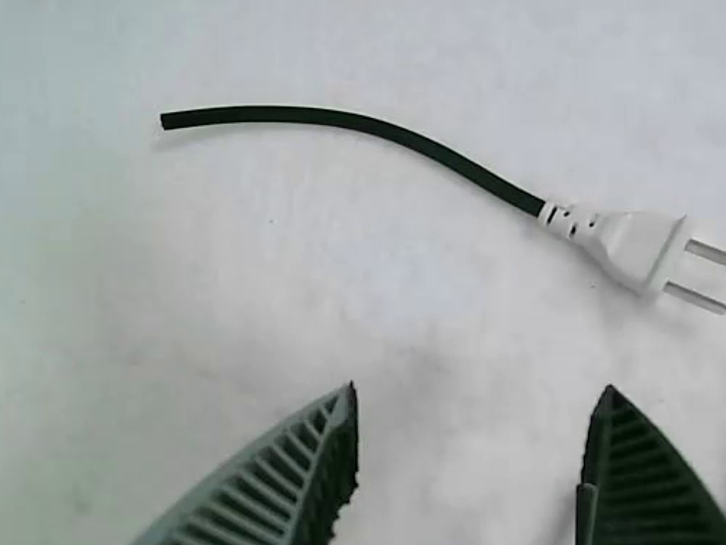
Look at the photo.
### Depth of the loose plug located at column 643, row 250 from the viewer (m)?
Around 0.166 meters.

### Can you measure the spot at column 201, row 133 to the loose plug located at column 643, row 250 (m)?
Around 0.146 meters.

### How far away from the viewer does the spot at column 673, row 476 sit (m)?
Around 0.096 meters.

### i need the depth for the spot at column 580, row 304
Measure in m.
Around 0.177 meters.

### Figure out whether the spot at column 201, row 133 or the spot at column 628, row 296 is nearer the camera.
The spot at column 628, row 296.

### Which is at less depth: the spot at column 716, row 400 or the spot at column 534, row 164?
The spot at column 716, row 400.

